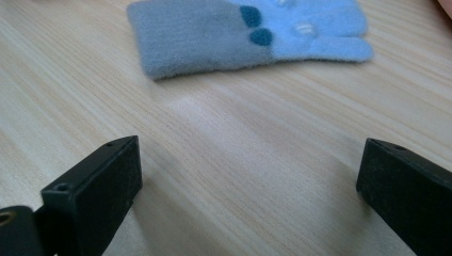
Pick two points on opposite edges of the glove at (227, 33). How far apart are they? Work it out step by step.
Real size ≈ 13.0 cm
Edges: (137, 41), (364, 21)
Apparent size = sqrt((364 - 137)^2 + (41 - 21)^2) = 228 px
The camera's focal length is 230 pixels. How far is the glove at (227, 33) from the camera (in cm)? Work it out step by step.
Depth = focal length * real size / apparent size = 230 * 13.0 / 228 = 13.1 cm
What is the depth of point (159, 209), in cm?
9.5
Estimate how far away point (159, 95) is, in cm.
12.1
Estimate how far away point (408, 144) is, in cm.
10.8
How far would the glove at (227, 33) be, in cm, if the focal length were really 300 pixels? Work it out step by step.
Depth = focal length * real size / apparent size = 300 * 13.0 / 228 = 17.1 cm
